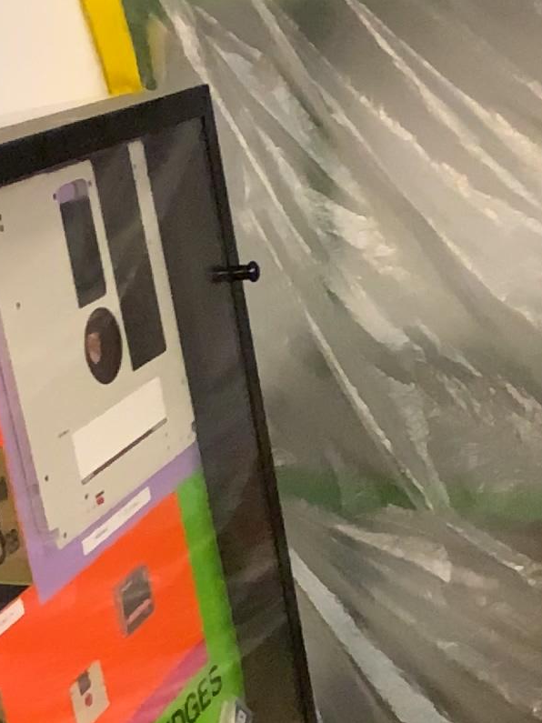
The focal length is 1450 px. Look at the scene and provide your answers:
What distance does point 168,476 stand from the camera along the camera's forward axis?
1.63 metres

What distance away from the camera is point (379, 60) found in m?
1.70

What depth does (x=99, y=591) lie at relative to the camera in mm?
1486

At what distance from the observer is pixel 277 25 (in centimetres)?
173

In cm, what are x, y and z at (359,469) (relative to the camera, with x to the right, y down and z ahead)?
(12, 14, 190)

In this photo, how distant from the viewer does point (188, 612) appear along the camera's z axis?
169cm

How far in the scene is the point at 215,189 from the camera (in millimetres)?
1644

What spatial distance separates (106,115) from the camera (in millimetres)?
1400

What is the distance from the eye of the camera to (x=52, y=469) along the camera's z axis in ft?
4.58

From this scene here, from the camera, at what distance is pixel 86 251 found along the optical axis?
1.47m

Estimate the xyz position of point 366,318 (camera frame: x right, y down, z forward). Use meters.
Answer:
(0.12, -0.05, 1.83)
